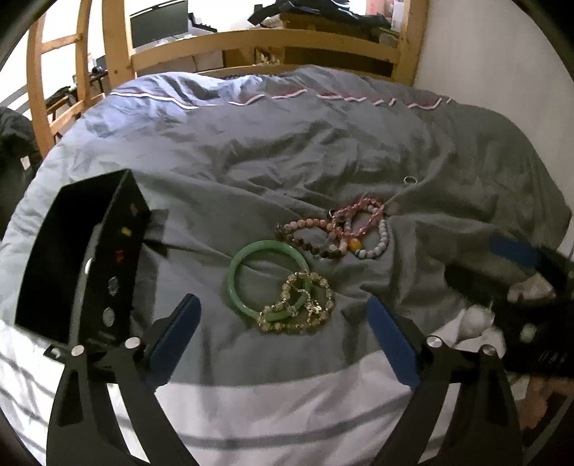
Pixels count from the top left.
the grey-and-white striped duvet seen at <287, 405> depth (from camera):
0.126 m.
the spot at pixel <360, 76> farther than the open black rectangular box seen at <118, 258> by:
0.345 m.
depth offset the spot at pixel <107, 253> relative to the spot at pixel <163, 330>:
0.063 m.
